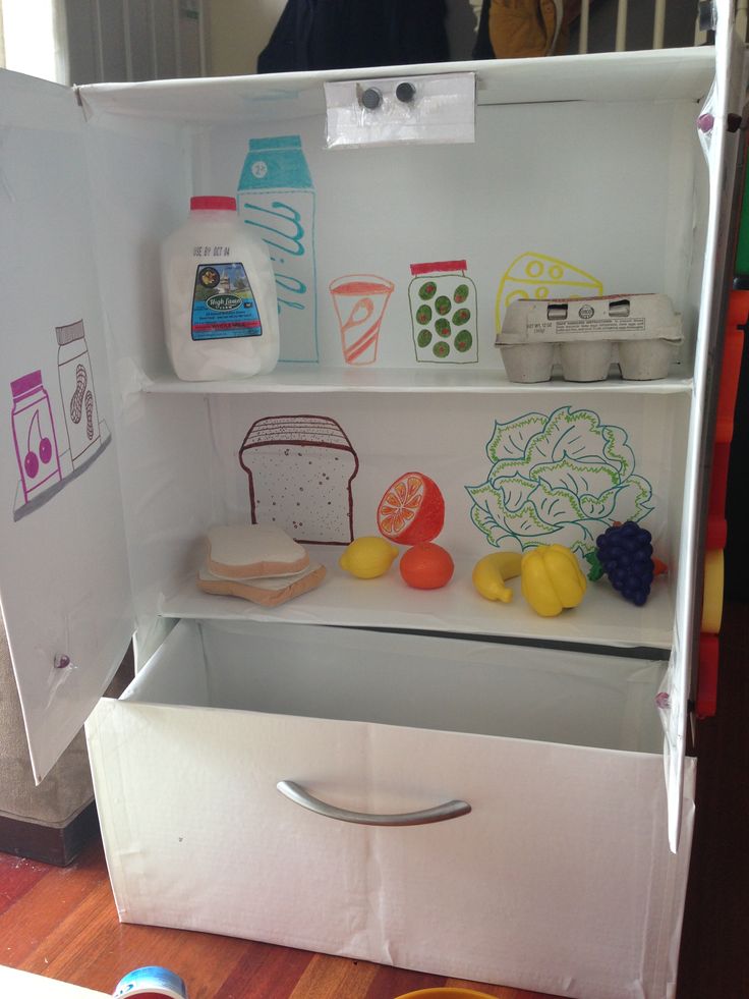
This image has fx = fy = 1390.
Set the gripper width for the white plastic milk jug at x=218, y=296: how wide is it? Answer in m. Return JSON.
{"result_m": 0.091}

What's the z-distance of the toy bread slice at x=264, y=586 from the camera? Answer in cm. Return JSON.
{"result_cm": 119.1}

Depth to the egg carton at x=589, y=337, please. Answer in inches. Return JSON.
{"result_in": 43.1}

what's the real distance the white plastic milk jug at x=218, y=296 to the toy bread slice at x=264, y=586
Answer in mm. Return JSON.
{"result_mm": 249}

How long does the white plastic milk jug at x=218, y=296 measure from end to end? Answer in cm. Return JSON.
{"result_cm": 14.9}

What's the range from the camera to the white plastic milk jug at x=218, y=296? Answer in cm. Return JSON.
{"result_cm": 114.0}

